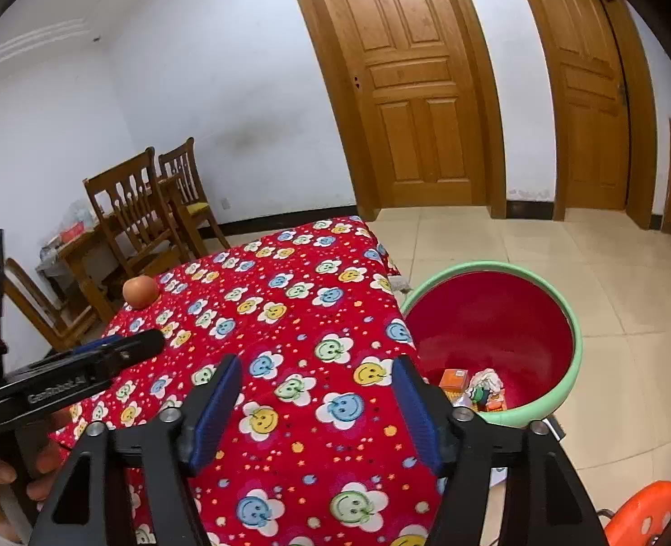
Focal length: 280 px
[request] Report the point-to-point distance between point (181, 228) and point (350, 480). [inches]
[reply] About 62.9 inches, straight-line.
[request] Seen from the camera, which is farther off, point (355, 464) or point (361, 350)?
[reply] The more distant is point (361, 350).
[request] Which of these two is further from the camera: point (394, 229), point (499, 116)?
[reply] Point (394, 229) lies farther out.
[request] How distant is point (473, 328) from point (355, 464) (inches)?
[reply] My estimate is 12.4 inches.
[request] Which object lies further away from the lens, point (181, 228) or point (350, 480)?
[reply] Point (181, 228) is the farther one.
